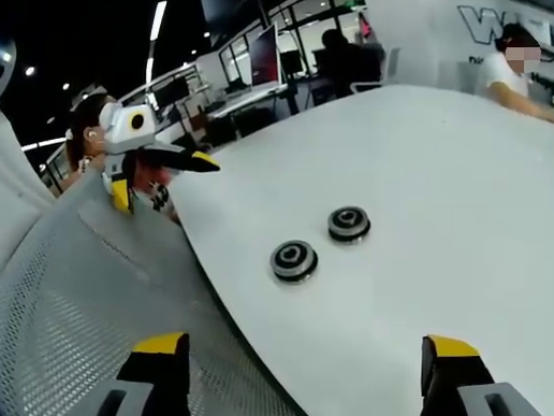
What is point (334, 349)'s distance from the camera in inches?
5.54

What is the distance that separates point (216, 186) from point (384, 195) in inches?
12.36

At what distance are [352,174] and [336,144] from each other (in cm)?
13.6

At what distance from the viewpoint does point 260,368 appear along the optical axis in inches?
6.27

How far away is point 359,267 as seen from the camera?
0.634 feet

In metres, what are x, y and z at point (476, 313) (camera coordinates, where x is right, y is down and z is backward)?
(0.155, 0.081, -0.112)

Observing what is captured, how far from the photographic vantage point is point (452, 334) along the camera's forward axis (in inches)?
4.33

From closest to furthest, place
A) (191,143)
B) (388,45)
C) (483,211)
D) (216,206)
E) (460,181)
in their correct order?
(483,211) < (460,181) < (216,206) < (388,45) < (191,143)

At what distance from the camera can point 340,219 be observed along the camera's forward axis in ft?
0.73

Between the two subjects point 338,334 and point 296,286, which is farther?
point 296,286

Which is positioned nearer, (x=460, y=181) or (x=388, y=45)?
(x=460, y=181)

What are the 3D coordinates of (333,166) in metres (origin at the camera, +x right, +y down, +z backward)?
(0.092, -0.070, -0.363)

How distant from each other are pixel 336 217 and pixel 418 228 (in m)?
0.09

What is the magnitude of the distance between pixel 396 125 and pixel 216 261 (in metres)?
0.47

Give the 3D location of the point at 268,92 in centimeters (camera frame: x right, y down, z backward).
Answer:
(-3.5, -37.3, -67.0)

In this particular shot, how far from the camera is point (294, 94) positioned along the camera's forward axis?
0.82m

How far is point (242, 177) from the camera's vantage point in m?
0.43

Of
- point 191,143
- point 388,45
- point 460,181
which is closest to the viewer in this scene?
point 460,181

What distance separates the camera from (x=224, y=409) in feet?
0.35

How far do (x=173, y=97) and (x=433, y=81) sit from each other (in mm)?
3435

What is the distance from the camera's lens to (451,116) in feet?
1.45

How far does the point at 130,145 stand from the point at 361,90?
185.4cm

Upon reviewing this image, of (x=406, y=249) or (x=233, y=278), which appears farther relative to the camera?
(x=233, y=278)
